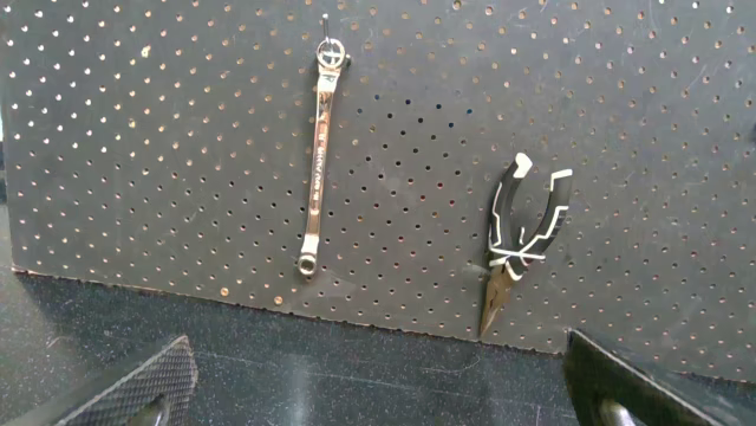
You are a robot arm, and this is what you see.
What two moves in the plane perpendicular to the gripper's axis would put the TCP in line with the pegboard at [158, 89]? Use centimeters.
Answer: left: 19.6 cm, up: 2.5 cm
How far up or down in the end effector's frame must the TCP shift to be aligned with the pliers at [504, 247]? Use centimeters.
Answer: down: 9.7 cm
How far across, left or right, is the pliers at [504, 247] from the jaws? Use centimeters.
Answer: right: 10.1 cm
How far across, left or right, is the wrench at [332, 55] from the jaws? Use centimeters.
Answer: left: 4.7 cm
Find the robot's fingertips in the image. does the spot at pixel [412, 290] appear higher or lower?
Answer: higher
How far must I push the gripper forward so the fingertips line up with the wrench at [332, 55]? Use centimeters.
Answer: 25.6 cm
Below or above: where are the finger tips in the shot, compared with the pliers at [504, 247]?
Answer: below
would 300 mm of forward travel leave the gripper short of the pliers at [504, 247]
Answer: no
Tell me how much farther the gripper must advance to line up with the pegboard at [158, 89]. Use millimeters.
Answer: 253 mm
